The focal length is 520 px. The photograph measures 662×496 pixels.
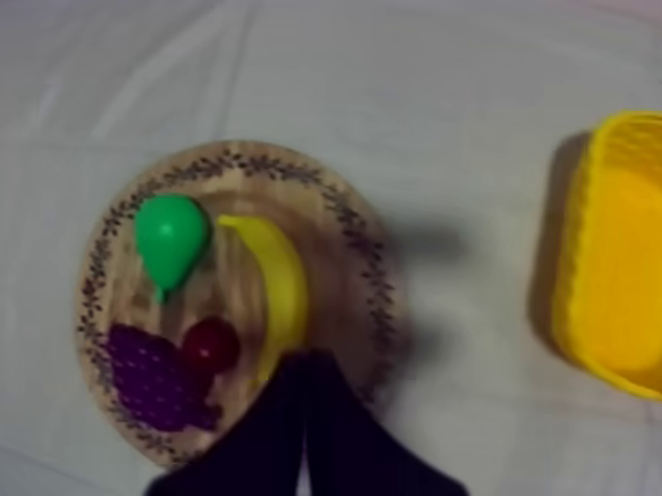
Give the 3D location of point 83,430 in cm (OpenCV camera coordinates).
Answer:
(-24.0, 17.8, 43.6)

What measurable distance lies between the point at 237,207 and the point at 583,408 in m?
0.364

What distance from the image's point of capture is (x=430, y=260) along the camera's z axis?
0.441 metres

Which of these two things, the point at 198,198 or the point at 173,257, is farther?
the point at 198,198

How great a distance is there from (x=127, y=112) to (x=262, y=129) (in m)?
0.149

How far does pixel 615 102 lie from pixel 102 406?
58.9cm

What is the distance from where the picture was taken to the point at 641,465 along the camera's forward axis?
391 millimetres

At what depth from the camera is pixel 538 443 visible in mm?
405

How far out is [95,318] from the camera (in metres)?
0.450

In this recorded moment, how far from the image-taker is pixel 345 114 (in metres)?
0.470

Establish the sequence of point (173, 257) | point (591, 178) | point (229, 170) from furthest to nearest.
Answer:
point (229, 170), point (173, 257), point (591, 178)

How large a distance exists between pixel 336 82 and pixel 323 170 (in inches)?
3.81

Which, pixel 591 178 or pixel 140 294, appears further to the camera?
pixel 140 294

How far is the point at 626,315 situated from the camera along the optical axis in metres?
0.416

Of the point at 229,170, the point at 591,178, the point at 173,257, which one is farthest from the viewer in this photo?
the point at 229,170

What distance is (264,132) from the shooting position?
473 millimetres

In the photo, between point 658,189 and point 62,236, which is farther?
point 62,236

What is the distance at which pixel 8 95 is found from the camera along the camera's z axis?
51.0cm

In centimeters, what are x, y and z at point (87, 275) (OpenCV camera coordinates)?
(-23.5, 2.6, 45.7)

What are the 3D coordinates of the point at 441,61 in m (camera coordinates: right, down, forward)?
(0.109, -0.184, 0.473)

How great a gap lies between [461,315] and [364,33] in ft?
0.953

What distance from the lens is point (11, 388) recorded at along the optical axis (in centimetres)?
44.8

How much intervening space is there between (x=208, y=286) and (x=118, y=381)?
0.118 meters
